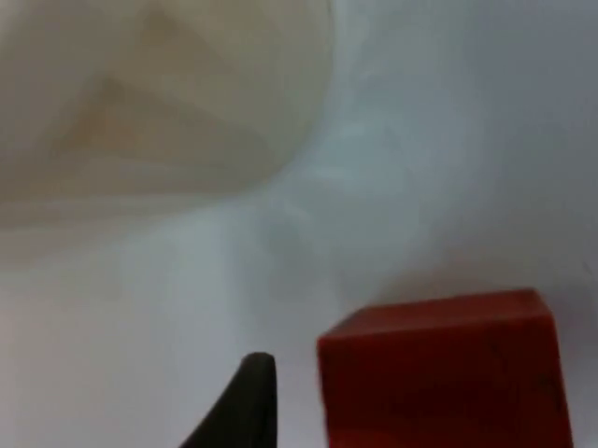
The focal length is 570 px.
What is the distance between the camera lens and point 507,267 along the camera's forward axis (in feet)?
0.544

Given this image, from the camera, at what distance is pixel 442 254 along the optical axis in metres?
0.172

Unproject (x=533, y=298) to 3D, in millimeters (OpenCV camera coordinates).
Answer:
(61, 15, 148)

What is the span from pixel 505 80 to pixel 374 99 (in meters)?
0.039

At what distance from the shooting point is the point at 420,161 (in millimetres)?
175

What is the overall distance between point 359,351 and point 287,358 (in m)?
0.062

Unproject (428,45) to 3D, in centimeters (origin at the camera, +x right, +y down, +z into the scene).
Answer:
(4.0, -6.0, 17.6)

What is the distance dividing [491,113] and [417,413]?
0.306 ft

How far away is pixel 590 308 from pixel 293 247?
0.088 metres

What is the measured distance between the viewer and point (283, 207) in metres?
0.189

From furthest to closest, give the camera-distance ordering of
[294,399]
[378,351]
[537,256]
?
1. [294,399]
2. [537,256]
3. [378,351]

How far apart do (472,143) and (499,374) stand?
0.077 m

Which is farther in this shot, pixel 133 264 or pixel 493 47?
pixel 133 264

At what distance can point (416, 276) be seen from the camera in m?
0.175

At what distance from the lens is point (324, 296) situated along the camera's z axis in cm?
18.3

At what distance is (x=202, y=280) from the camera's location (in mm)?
198

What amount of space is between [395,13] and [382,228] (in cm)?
6.8

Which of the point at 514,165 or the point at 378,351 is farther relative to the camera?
the point at 514,165

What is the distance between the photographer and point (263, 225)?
192mm

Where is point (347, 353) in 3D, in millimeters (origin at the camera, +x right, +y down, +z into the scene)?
(11, 26, 130)

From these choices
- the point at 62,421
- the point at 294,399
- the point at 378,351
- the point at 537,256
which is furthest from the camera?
the point at 62,421

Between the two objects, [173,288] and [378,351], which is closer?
[378,351]

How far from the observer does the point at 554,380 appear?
11.7 centimetres
